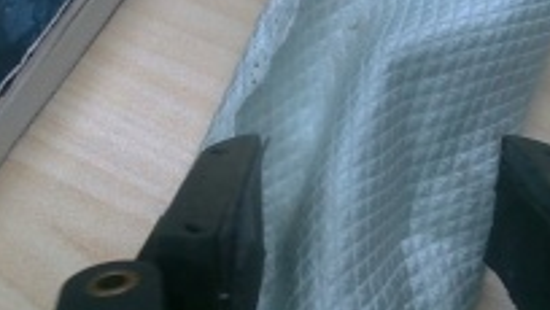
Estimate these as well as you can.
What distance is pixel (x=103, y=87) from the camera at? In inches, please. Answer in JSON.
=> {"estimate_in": 5.2}
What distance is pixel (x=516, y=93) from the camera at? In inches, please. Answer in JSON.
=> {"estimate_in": 3.9}
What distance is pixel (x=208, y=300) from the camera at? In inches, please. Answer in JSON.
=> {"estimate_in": 2.7}
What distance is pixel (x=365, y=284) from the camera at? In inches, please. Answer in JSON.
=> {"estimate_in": 3.1}
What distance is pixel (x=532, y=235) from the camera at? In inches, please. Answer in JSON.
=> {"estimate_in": 3.1}
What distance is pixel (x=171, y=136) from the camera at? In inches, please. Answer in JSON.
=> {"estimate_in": 5.0}
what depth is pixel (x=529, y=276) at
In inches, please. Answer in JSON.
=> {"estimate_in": 3.1}
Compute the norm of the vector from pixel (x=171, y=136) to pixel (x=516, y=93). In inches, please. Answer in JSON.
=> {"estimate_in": 2.8}
